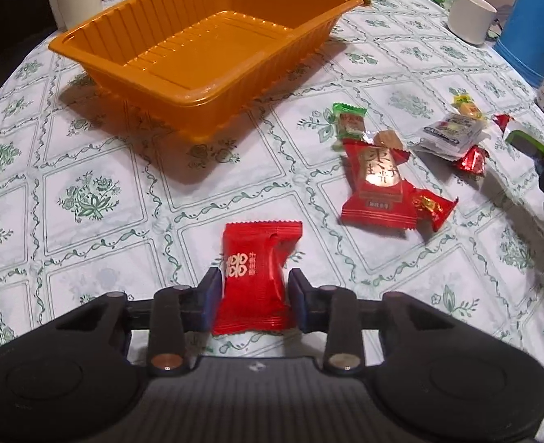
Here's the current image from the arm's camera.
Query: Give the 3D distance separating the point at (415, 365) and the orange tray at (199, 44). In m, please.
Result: 0.357 m or so.
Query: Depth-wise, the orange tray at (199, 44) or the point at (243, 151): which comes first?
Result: I'd say the point at (243, 151).
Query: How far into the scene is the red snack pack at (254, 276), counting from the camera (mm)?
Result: Roughly 149 mm from the viewpoint.
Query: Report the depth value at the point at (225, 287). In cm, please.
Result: About 14.9 cm.
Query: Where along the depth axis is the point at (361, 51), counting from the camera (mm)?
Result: Roughly 316 mm.
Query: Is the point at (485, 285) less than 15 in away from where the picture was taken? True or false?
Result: true
